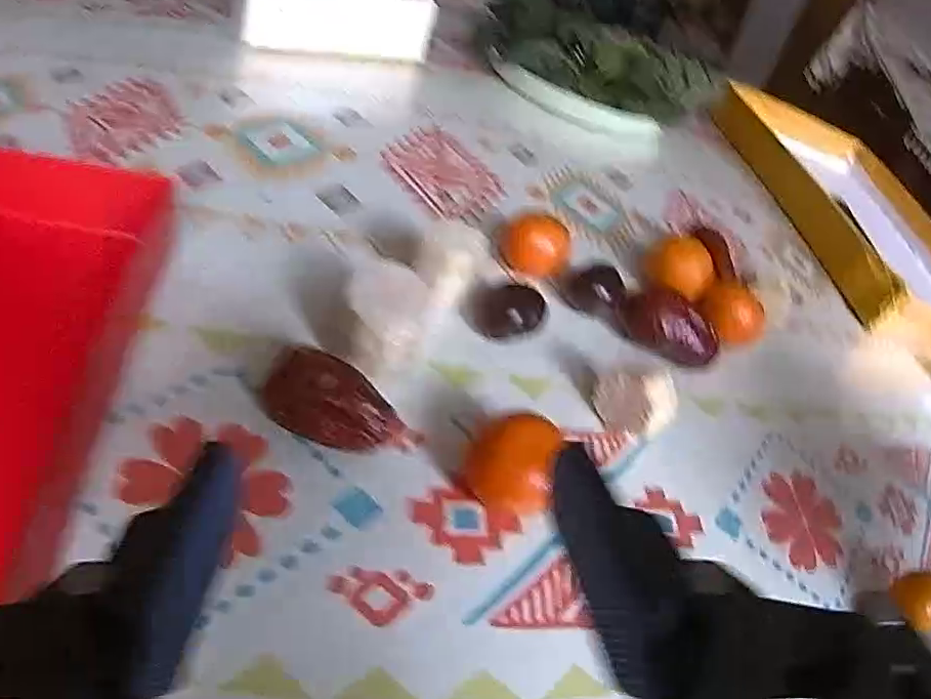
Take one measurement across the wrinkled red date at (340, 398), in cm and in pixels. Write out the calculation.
Physical size: about 2.8 cm
Endpoints: (315, 444), (357, 368)
Size in the image = sqrt((357 - 315)^2 + (444 - 368)^2) = 87 px
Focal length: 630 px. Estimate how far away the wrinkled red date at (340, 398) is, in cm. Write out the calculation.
Depth = focal length * physical size / size in the image = 630 * 2.8 / 87 = 20.3 cm
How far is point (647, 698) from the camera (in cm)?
6.4
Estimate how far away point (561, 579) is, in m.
0.186
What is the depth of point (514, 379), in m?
0.248
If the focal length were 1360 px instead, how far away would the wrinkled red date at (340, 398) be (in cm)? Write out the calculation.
Depth = focal length * physical size / size in the image = 1360 * 2.8 / 87 = 43.8 cm
